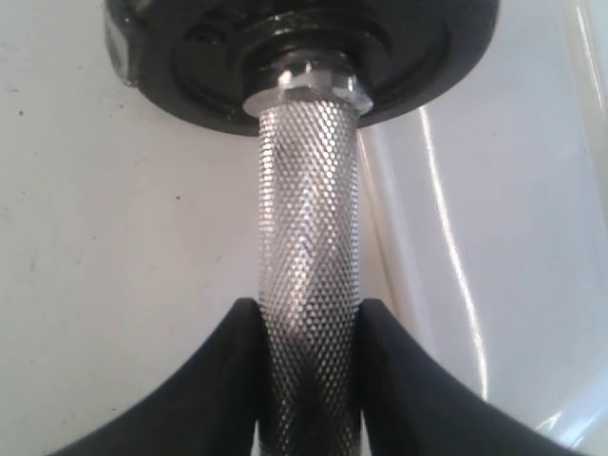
the spot at pixel (294, 365) depth (from camera) (cm): 9
more distant of the spot at pixel (145, 252) / the spot at pixel (598, 74): spot at pixel (598, 74)
the spot at pixel (531, 37) observed depth (cm): 29
closest to lens, the spot at pixel (174, 258) or the spot at pixel (531, 26): spot at pixel (174, 258)
Euclidean the spot at pixel (531, 37)–the spot at pixel (294, 365) (cm): 28
the spot at pixel (531, 26) → the spot at pixel (145, 252) length (cm): 27
depth at the spot at pixel (543, 168) (cm): 29
